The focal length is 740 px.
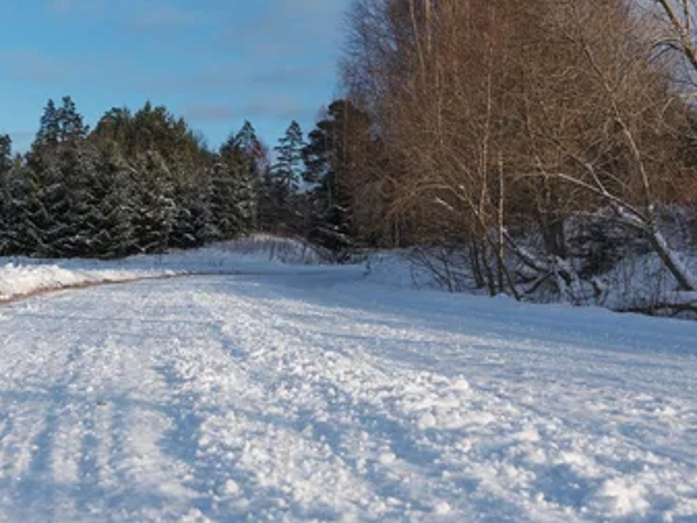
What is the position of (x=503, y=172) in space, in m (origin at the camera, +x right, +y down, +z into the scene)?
(3.61, -2.12, 17.84)

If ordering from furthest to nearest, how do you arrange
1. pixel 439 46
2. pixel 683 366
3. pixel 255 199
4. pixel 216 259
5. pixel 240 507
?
1. pixel 255 199
2. pixel 216 259
3. pixel 439 46
4. pixel 683 366
5. pixel 240 507

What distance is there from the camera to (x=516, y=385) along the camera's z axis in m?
5.70

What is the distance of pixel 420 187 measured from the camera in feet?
60.6

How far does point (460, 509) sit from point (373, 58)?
916 inches

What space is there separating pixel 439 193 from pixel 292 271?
18256 mm

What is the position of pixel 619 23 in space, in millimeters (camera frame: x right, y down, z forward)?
(5119, -4556, 14538)

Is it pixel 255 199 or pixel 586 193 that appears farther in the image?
pixel 255 199

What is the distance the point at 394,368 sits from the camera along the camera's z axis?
6.42 m

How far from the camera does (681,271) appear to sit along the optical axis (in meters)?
14.3

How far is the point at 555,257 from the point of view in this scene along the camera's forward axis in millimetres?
18722

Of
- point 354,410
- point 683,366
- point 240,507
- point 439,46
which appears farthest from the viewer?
point 439,46

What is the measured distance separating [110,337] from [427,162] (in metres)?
11.3

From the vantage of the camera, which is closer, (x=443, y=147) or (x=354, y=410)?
(x=354, y=410)

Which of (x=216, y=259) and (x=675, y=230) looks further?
(x=216, y=259)

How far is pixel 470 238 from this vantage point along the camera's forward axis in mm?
21129

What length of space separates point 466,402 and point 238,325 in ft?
17.5

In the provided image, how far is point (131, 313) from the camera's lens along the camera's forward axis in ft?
38.8

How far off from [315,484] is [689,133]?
10577 mm

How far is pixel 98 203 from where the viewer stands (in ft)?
145

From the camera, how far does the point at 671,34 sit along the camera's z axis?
481 inches

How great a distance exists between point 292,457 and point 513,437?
3.98ft

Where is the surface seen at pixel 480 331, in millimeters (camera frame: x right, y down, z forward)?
(1649, 881, 9660)
